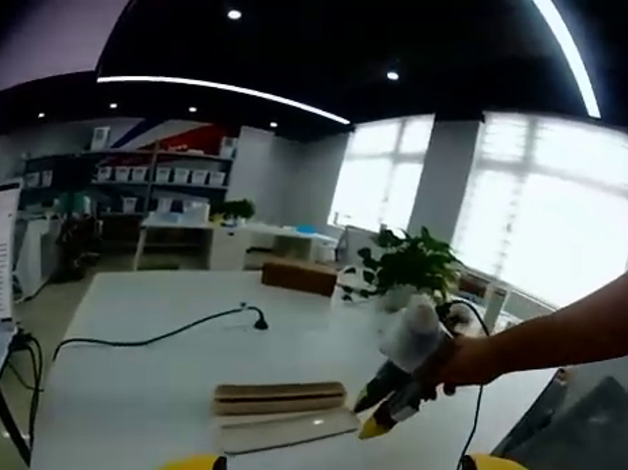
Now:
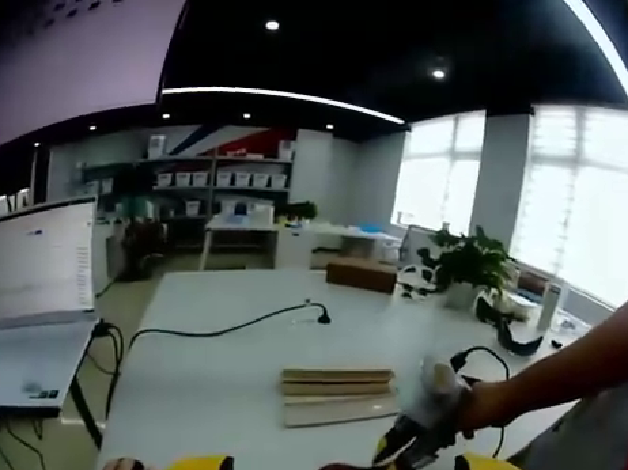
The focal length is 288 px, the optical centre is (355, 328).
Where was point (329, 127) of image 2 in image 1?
[273, 125]
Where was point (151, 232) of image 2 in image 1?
[87, 230]
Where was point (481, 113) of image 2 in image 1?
[430, 117]
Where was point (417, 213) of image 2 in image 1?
[355, 215]
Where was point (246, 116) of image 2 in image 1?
[192, 109]
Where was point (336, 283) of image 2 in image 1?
[272, 284]
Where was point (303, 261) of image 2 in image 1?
[237, 261]
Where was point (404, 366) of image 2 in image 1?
[348, 376]
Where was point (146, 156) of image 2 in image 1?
[88, 148]
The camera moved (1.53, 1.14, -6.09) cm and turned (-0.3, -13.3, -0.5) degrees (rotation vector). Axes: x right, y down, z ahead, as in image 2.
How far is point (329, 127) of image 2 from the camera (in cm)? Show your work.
In image 1: (273, 125)
Lens distortion: too large to triangulate
Depth by eye ≈ 505.9 cm
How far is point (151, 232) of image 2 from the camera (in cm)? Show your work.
In image 1: (87, 230)
Lens distortion: too large to triangulate
Depth by eye ≈ 345.9 cm
